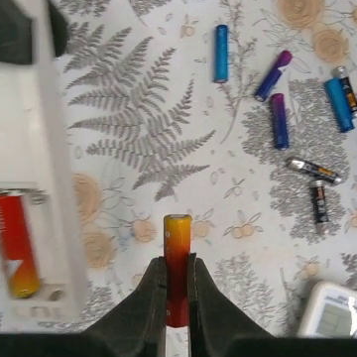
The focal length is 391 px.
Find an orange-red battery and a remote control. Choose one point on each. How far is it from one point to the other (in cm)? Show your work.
Orange-red battery: pixel (177, 234), depth ≈ 14.0 cm
Remote control: pixel (14, 143), depth ≈ 12.8 cm
Gap in the image plane ≈ 6.2 cm
Depth gap = 14.0 − 12.8 = 1.2 cm
Straight-line distance = √(gap in the image plane² + depth gap²) = √(6.2² + 1.2²) = 6.3 cm
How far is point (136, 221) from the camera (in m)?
0.299
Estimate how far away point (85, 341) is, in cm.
3.7
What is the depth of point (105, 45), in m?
0.300
